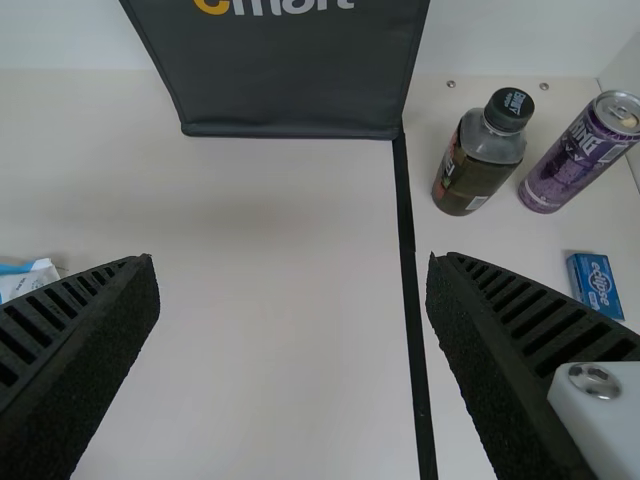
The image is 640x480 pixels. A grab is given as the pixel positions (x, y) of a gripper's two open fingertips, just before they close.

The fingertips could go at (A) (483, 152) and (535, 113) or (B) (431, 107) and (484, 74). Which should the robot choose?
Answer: A

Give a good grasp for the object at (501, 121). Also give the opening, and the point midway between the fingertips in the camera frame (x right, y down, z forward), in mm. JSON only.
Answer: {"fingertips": [[459, 109], [534, 151]], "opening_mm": 81, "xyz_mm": [169, -106, 376]}

